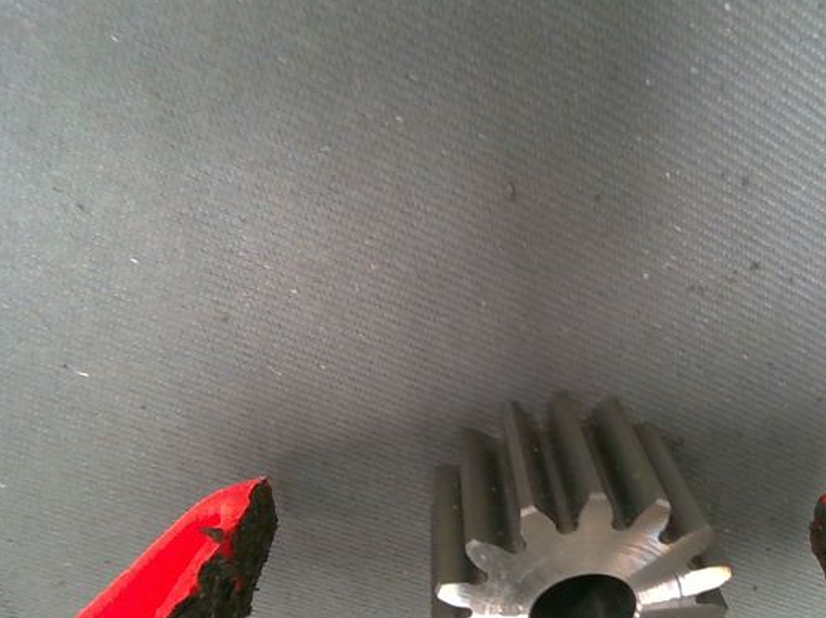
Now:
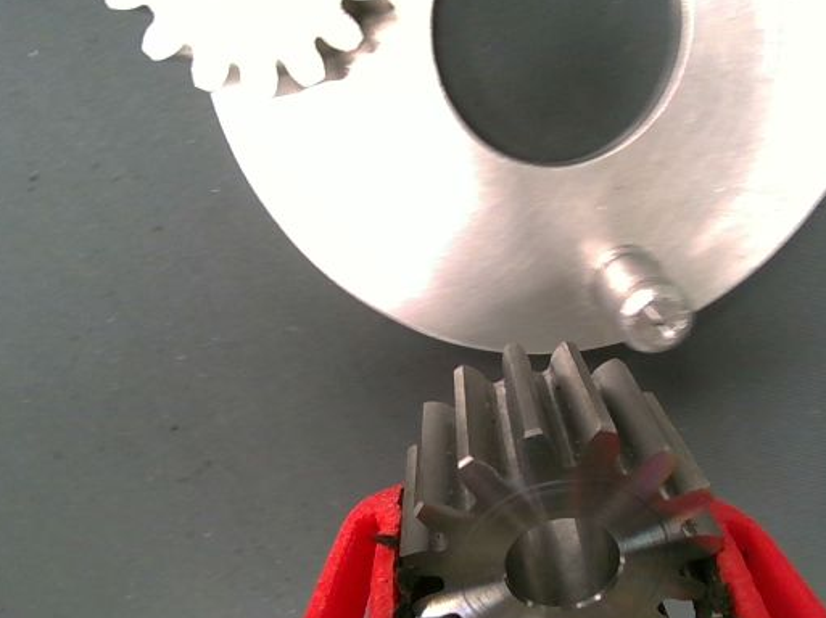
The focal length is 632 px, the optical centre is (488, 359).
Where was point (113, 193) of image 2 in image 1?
out of view
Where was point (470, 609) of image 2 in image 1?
moved
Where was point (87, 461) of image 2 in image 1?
[574, 215]
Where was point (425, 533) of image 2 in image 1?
on the gripper
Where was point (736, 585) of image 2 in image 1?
on the gripper
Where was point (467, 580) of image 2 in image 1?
moved
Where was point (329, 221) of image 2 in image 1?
out of view
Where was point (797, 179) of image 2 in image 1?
out of view
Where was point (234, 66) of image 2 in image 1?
out of view
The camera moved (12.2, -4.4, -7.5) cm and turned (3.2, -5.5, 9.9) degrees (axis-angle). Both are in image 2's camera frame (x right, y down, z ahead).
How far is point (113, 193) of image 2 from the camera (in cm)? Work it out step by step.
Same point in image 1: out of view, so can't triangulate
Estimated depth ≈ 13.7 cm
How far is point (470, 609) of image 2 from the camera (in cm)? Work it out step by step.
Same point in image 1: it moved, so can't triangulate
Estimated depth ≈ 8.3 cm
